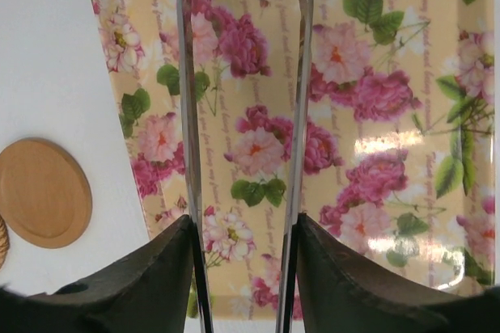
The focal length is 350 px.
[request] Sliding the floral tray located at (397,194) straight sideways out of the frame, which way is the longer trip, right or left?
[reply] left
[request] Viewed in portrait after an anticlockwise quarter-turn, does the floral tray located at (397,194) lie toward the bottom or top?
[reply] top
